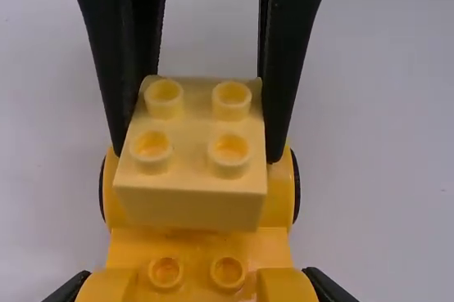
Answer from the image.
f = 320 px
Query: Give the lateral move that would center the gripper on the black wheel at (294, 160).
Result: 2.9 centimeters right
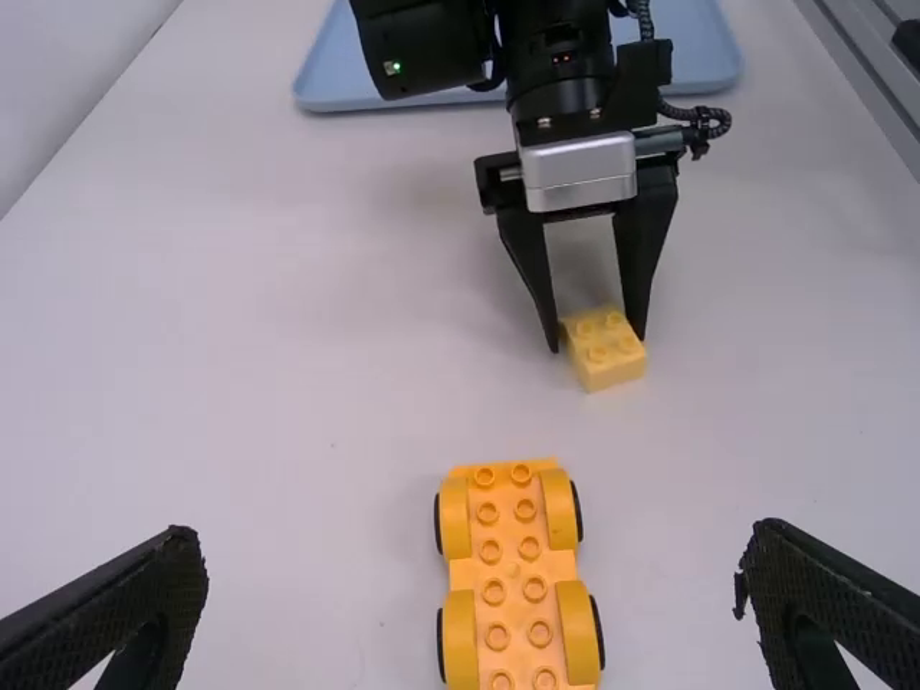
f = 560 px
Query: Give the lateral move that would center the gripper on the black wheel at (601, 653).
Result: 4.8 centimeters right
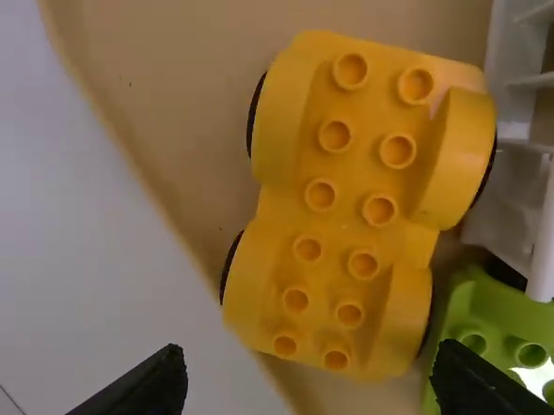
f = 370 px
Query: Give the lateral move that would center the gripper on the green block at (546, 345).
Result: 6.2 centimeters right
